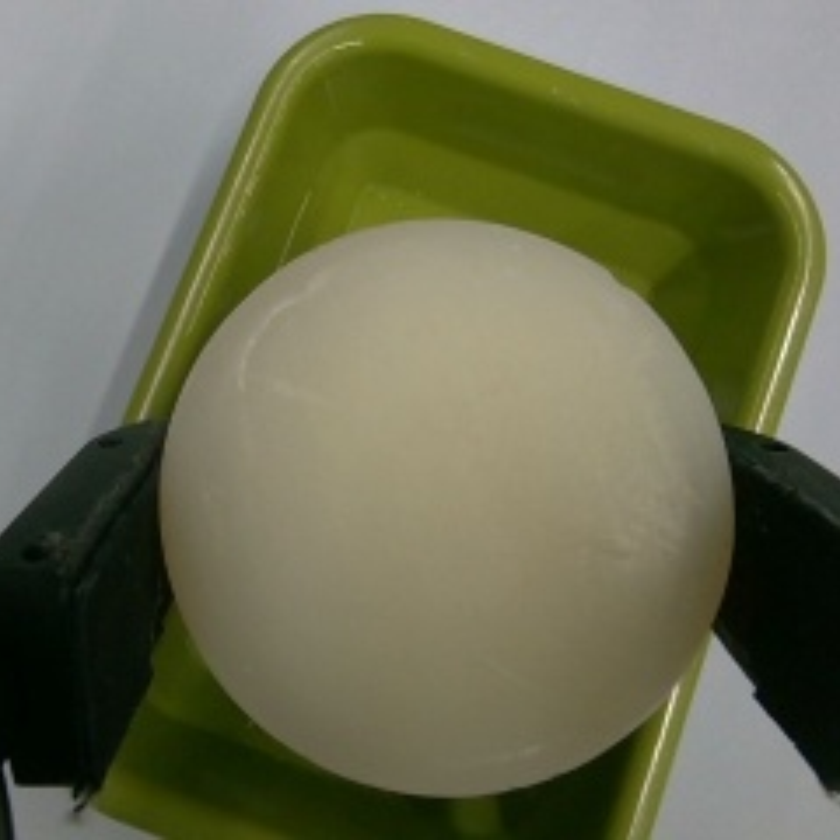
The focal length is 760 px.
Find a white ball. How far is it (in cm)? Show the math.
Pixel: (449, 516)
Opposite edges: (446, 222), (446, 792)
Apparent size = 792 - 222 = 570 px
True size ≈ 5.9 cm
Depth = focal length × true size / apparent size = 760 × 5.9 / 570 = 7.9 cm
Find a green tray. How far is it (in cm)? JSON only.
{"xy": [411, 124], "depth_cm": 13.4}
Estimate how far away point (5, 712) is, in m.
0.07
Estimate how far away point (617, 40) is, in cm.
15.7
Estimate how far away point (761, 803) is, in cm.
13.8
